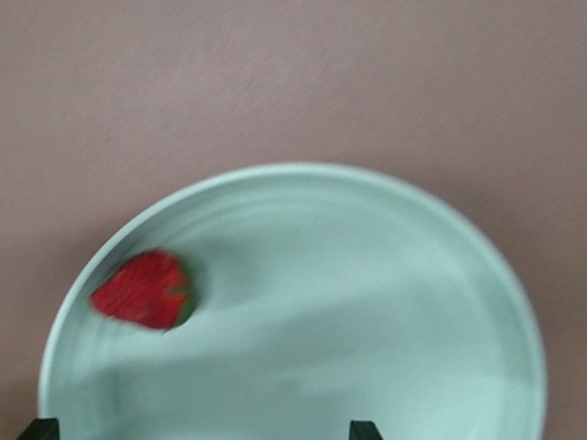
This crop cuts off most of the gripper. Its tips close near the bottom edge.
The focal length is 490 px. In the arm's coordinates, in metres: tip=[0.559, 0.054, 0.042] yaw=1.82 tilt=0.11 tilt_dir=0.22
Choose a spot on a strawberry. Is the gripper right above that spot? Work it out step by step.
Strawberry: pixel (149, 291)
Where the gripper would land: (213, 367)
Error right in the picture: about -0.022 m
Error up in the picture: about 0.039 m
Picture right, in the arm's axes = (cos(yaw), sin(yaw)) = (cos(1.82), sin(1.82)) = (-0.247, 0.969)
Picture up, in the arm's axes = (-sin(yaw), cos(yaw)) = (-0.969, -0.247)
Move = error right * picture right + error up * picture up = -0.022 * (-0.247, 0.969) + 0.039 * (-0.969, -0.247) = (-0.032, -0.031) m
New position = tip + move = (0.559, 0.054) + (-0.032, -0.031) = (0.527, 0.023) m
Length of the move = sqrt((-0.032)^2 + (-0.031)^2) = 0.045 m
Lined up (within 0.02 m)? 0.045 >= 0.02, so no
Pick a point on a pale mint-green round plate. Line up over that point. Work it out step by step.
Pale mint-green round plate: pixel (354, 302)
Where the gripper would land: (213, 367)
Error right in the picture: about 0.061 m
Error up in the picture: about 0.028 m
Picture right, in the arm's axes = (cos(yaw), sin(yaw)) = (cos(1.82), sin(1.82)) = (-0.247, 0.969)
Picture up, in the arm's axes = (-sin(yaw), cos(yaw)) = (-0.969, -0.247)
Move = error right * picture right + error up * picture up = 0.061 * (-0.247, 0.969) + 0.028 * (-0.969, -0.247) = (-0.042, 0.052) m
New position = tip + move = (0.559, 0.054) + (-0.042, 0.052) = (0.517, 0.106) m
Length of the move = sqrt((-0.042)^2 + 0.052^2) = 0.067 m
Lined up before the move (within 0.02 m)? 0.067 >= 0.02, so no
